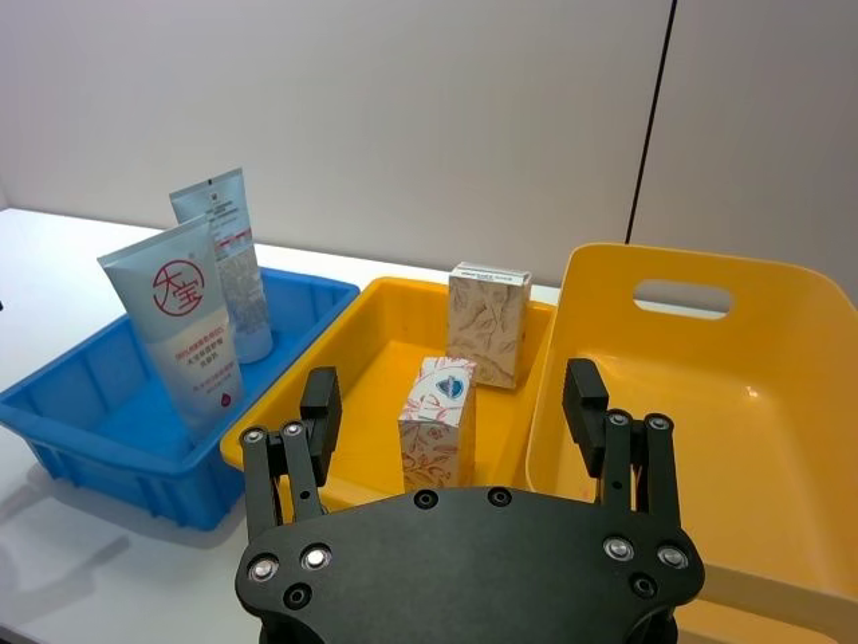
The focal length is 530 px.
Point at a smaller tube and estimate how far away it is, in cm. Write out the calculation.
Location: (228, 262)
Endpoints: (205, 181), (250, 362)
Size in the image = sqrt((250 - 205)^2 + (362 - 181)^2) = 187 px
Real size ≈ 15.5 cm
Distance = focal length * real size / size in the image = 530 * 15.5 / 187 = 43.9 cm
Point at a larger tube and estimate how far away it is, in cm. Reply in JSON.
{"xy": [181, 334], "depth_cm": 34.0}
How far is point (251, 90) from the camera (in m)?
0.567
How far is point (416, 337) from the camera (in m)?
0.489
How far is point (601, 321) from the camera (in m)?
0.464
